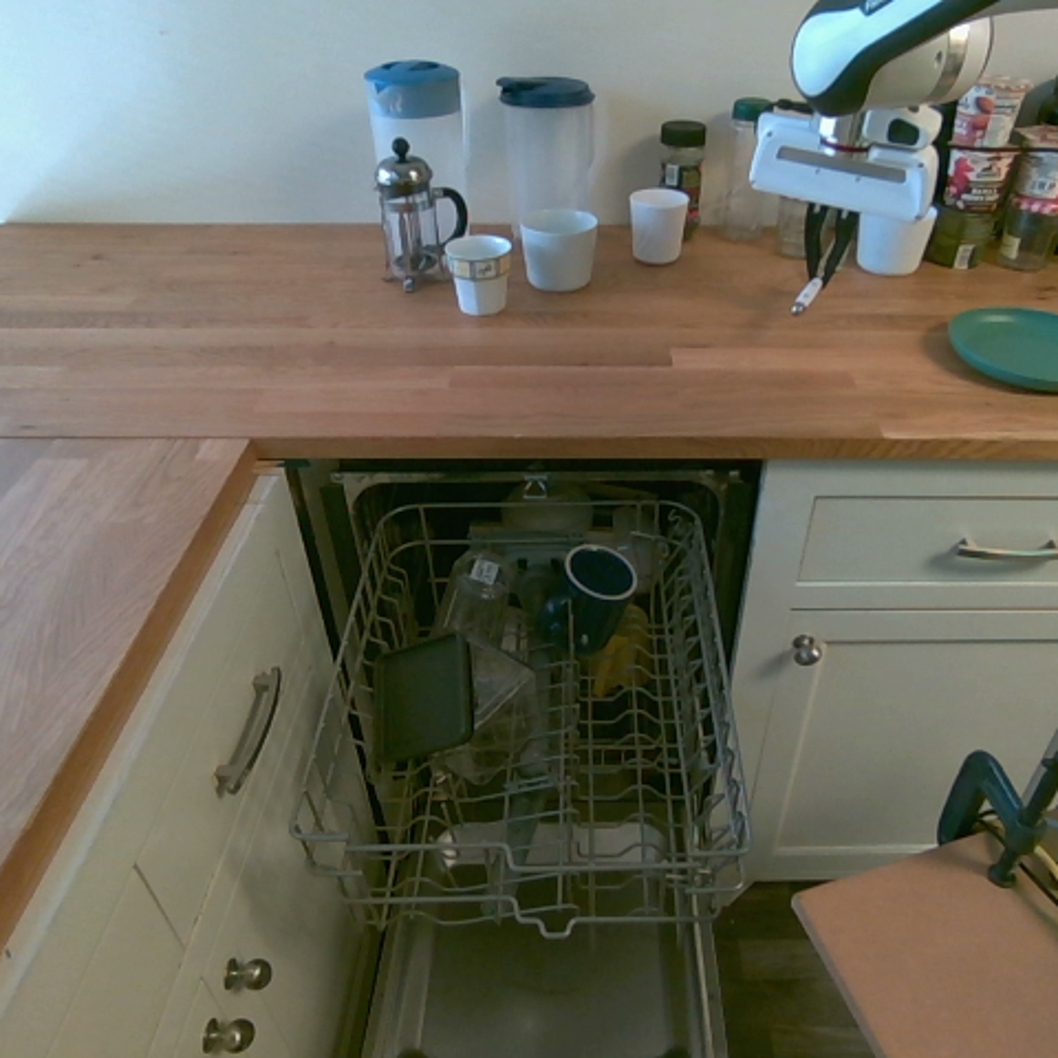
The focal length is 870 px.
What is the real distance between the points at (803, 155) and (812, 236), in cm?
9.2
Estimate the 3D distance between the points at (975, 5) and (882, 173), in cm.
29.4
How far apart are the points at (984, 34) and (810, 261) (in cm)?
29.7
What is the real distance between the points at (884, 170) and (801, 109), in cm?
11.1
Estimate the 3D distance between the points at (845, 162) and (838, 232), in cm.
7.8
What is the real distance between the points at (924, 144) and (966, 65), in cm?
10.6
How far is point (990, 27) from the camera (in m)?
0.76
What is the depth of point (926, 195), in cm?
90.7
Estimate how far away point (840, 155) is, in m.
0.93
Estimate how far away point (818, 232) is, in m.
1.00
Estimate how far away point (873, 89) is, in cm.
75.5
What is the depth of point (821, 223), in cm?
98.8
